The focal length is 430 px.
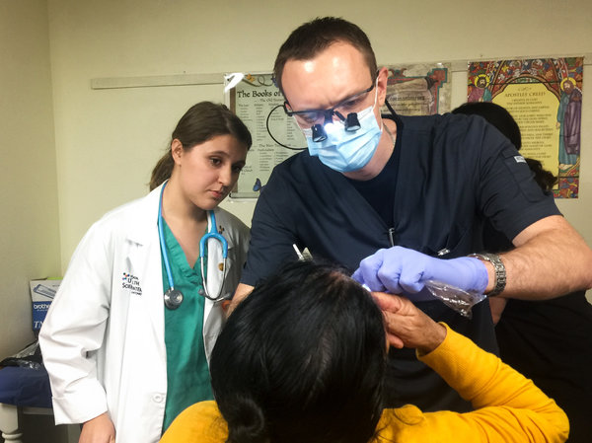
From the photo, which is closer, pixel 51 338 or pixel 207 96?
pixel 51 338

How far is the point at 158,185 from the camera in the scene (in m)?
1.71

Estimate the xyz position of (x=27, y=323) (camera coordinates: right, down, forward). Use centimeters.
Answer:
(-136, 52, 218)

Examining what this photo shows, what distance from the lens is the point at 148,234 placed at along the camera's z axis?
1.43 metres

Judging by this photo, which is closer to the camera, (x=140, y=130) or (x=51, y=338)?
(x=51, y=338)

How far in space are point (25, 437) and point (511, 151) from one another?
2346 millimetres

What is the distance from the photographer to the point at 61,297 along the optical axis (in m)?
1.33

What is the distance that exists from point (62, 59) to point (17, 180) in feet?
2.53

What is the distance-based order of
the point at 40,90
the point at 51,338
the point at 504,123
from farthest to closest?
the point at 40,90, the point at 504,123, the point at 51,338

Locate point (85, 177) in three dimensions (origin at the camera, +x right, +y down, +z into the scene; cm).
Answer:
(-121, -26, 248)

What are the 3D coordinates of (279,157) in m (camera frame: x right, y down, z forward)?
(-0.09, -0.35, 2.37)

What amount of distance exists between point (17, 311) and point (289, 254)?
1688 mm

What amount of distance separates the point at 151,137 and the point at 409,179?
5.66ft

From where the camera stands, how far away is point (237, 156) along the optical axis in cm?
151

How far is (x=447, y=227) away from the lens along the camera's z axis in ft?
3.65

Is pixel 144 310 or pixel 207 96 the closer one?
pixel 144 310

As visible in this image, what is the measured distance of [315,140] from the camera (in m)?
1.09

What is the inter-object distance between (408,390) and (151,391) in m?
0.76

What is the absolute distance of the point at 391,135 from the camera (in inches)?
48.0

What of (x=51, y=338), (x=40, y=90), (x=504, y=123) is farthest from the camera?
(x=40, y=90)

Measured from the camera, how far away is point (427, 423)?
0.69 metres

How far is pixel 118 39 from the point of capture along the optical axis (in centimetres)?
239

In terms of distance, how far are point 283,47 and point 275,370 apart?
2.78 ft
